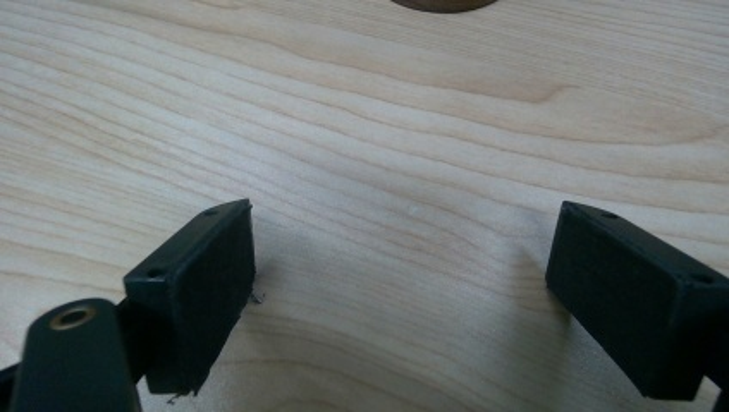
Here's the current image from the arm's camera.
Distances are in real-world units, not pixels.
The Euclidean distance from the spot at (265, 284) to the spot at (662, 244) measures 0.089 meters.
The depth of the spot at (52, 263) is 0.104 meters.
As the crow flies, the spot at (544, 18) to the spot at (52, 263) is 0.193 meters.
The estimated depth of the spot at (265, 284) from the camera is 0.102 meters.
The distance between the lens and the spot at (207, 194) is 0.115 meters.
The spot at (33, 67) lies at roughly 0.141 meters from the camera.
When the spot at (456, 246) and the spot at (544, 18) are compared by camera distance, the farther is the spot at (544, 18).
